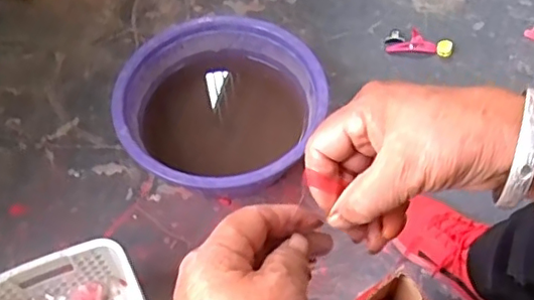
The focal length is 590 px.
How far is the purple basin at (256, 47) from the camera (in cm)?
87.1
